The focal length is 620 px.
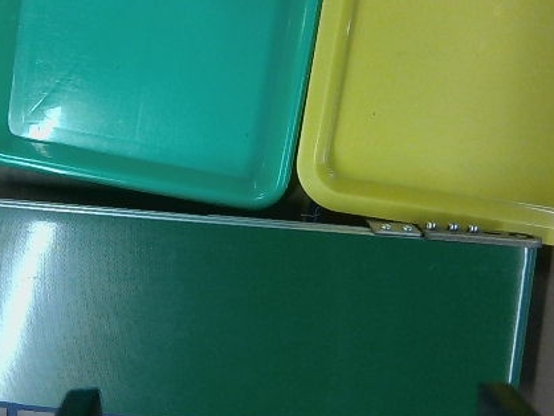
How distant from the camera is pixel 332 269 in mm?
434

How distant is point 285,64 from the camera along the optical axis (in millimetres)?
469

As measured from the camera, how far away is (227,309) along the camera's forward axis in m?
0.440

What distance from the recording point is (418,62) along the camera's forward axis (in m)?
0.474

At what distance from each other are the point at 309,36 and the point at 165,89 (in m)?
0.121

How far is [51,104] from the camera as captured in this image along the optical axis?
481 mm

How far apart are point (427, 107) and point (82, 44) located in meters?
0.273

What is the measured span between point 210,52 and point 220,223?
140 mm

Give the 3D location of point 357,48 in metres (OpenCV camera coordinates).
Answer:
(0.061, -0.122, 0.472)

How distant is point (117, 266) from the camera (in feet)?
1.426

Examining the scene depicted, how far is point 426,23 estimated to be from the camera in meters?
0.468

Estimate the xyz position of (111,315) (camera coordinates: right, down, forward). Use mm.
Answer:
(-119, 78, 442)

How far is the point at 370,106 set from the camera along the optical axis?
18.89 inches

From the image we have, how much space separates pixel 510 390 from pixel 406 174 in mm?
355

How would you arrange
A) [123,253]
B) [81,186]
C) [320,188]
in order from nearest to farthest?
1. [123,253]
2. [320,188]
3. [81,186]

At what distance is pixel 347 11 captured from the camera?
45.7cm

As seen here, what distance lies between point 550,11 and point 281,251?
27.0 cm

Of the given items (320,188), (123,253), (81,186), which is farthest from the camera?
(81,186)

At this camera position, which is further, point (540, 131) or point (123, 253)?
point (540, 131)

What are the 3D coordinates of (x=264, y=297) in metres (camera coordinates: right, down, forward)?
(-0.009, 0.063, 0.438)

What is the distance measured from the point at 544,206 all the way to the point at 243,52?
263 mm

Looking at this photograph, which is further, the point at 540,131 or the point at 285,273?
the point at 540,131

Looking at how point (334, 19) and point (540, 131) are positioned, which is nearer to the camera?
point (334, 19)
